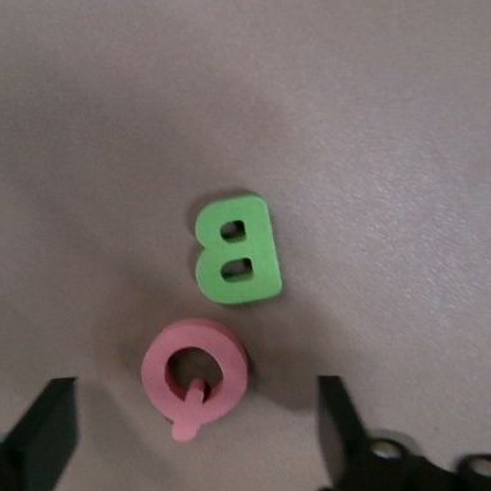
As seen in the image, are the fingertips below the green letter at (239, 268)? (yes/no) Yes
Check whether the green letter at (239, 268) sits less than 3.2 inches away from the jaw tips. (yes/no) Yes
